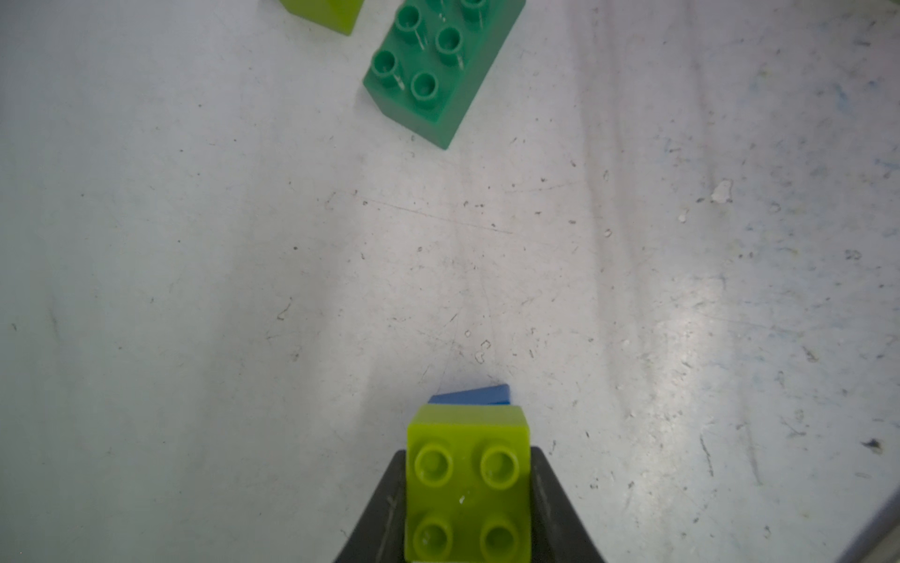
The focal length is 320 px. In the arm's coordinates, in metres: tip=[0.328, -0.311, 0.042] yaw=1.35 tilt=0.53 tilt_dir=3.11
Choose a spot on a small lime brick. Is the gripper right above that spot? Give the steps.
Small lime brick: at (468, 487)
Spot straight below the gripper: (466, 461)
Offset right in the image ≈ 0.003 m
Offset up in the image ≈ 0.005 m, after correcting for the viewing angle (in raw pixels, the point is below the landing spot)
Image right, in the arm's axes = (cos(yaw), sin(yaw)) = (cos(1.35), sin(1.35)) = (0.219, 0.976)
Image up, in the arm's axes = (-sin(yaw), cos(yaw)) = (-0.976, 0.219)
Move = offset right * image right + offset up * image up = 0.003 * (0.219, 0.976) + 0.005 * (-0.976, 0.219) = (-0.004, 0.004) m
Target = tip + move = (0.328, -0.311) + (-0.004, 0.004) = (0.324, -0.307) m
Distance to move = sqrt((-0.004)^2 + 0.004^2) = 0.006 m
Lined up (within 0.02 m)? 0.006 < 0.02, so yes
